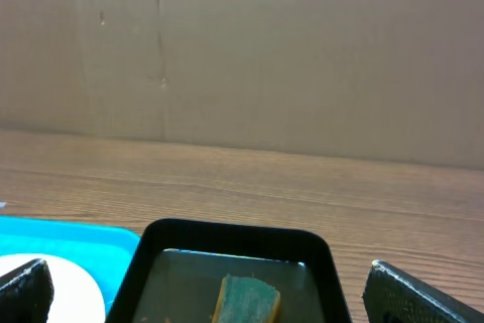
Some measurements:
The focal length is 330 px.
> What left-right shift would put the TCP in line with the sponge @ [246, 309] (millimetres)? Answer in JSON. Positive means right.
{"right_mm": 32}
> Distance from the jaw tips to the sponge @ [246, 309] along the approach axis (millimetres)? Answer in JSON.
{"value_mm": 121}
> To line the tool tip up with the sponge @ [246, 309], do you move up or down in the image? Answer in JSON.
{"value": "down"}
